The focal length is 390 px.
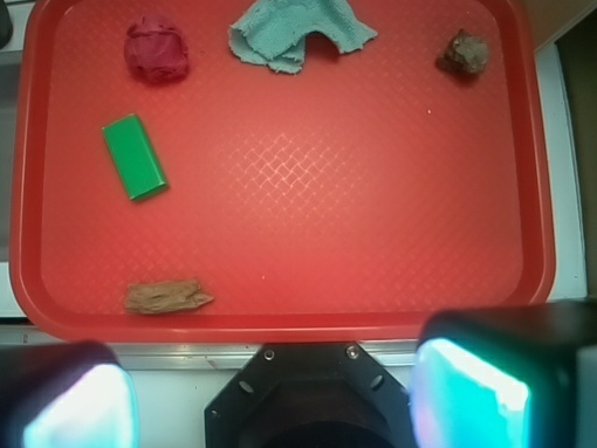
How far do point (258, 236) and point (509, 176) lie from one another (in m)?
0.198

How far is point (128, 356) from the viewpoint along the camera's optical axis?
268 millimetres

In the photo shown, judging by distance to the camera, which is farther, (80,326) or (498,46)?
(498,46)

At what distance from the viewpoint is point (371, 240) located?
0.285 m

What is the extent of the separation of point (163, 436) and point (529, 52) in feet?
1.316

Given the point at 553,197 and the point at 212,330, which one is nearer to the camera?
the point at 212,330

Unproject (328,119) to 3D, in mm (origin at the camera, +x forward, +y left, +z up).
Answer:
(293, -23, 78)

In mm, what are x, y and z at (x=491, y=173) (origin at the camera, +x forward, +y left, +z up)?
(297, -147, 38)

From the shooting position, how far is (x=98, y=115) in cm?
28.3

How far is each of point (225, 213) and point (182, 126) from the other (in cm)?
7.4

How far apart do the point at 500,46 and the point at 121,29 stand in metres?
0.303

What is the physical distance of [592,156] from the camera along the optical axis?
0.970 ft

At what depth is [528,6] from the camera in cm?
29.4

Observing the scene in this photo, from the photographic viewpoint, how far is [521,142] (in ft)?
0.978

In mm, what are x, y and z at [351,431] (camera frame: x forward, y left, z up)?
(187, -27, -102)

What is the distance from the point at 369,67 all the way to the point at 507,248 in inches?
6.81

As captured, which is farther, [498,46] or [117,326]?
[498,46]

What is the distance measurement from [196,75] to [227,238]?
127 millimetres

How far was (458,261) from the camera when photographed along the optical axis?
288mm

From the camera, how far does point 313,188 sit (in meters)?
0.286

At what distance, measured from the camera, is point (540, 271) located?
283 mm
